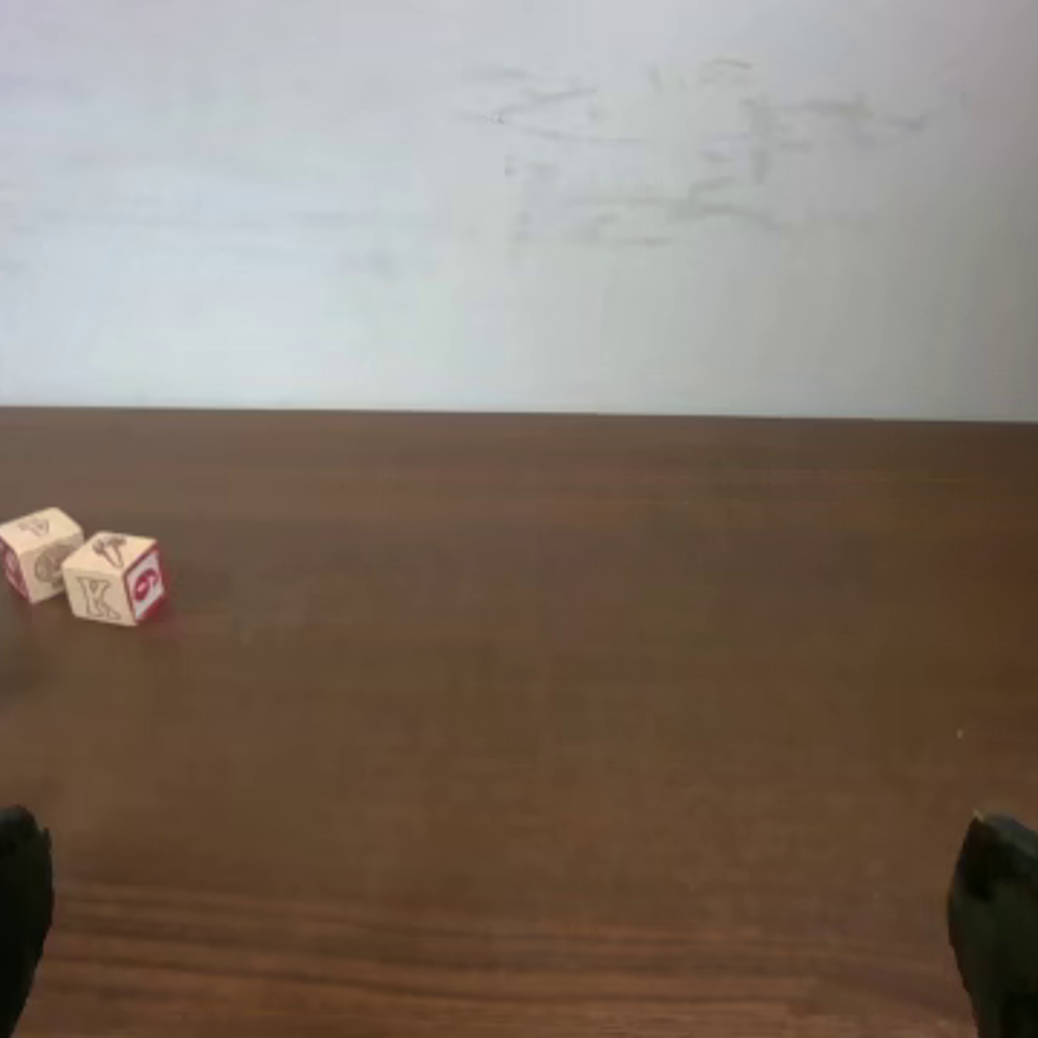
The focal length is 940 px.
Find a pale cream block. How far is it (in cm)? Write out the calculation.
Pixel: (38, 537)
Endpoints: (3, 569), (82, 541)
Span in pixels = √((82 - 3)² + (569 - 541)²) = 84 px
Actual span ≈ 3.6 cm
Distance from the camera = focal length × actual span / span in pixels = 940 × 3.6 / 84 = 40.3 cm
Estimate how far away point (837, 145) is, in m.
0.53
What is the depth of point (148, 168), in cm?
55.8
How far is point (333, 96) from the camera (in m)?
0.53
